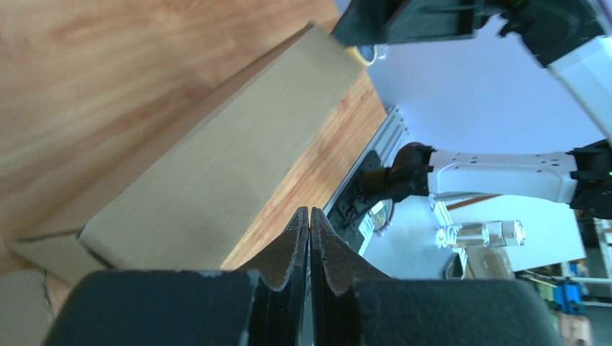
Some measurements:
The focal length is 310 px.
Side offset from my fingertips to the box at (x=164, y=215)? 7.2 centimeters to the left
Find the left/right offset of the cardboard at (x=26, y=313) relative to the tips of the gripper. 21.8 centimeters to the left
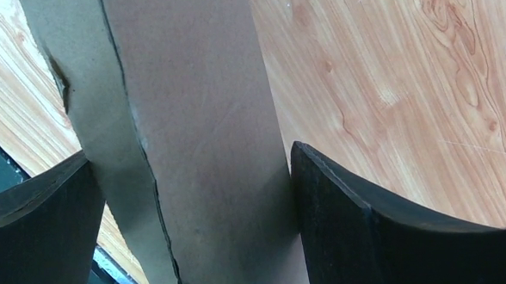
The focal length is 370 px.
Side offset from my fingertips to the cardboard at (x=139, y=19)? 0.9 centimeters to the left
